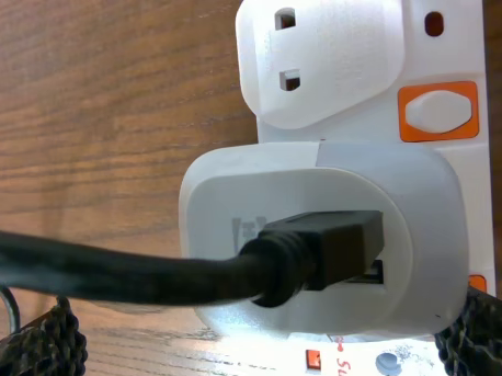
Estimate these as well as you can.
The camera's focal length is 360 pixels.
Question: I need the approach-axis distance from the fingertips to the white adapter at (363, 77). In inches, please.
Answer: Approx. 1.2 inches.

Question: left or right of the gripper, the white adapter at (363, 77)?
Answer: Right, that's it.

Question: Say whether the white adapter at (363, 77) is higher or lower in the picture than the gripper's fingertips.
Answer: In the picture, the white adapter at (363, 77) appears higher than the gripper's fingertips.

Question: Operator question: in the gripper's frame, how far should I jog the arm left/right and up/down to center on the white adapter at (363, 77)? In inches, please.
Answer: Move 1.3 inches to the right and 2.4 inches up.

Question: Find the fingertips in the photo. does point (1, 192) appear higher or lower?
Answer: In the photo, point (1, 192) appears higher than the fingertips.

